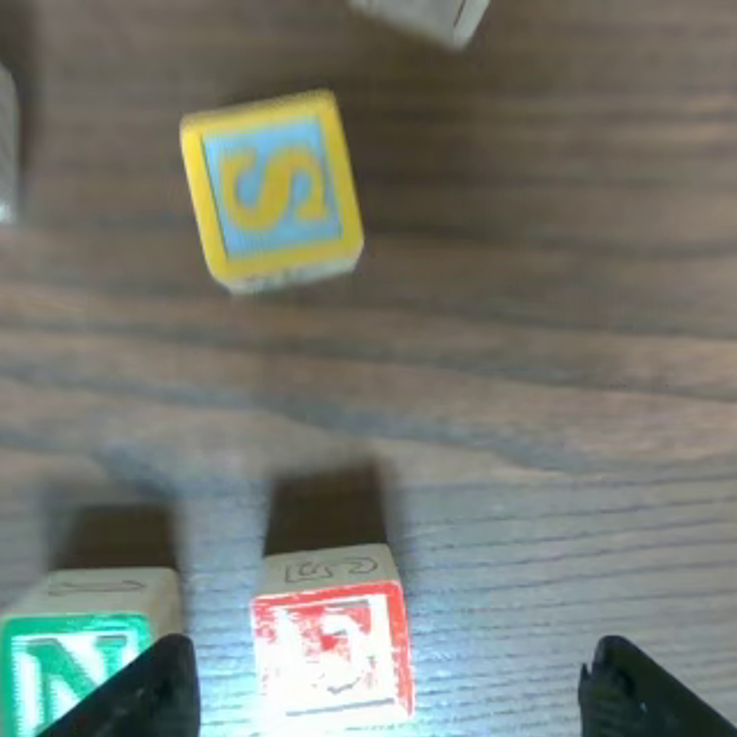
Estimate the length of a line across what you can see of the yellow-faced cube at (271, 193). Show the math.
True span: about 2.9 cm
Edge pixels: (196, 208), (350, 178)
Span in the image = sqrt((350 - 196)^2 + (208 - 178)^2) = 157 px
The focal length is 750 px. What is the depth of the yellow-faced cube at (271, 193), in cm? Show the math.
Depth = focal length * true span / span in the image = 750 * 2.9 / 157 = 13.9 cm
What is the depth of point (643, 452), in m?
0.183
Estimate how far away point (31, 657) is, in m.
0.142
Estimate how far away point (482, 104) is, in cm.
17.2
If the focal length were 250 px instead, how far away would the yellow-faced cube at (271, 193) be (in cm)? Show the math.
Depth = focal length * true span / span in the image = 250 * 2.9 / 157 = 4.6 cm
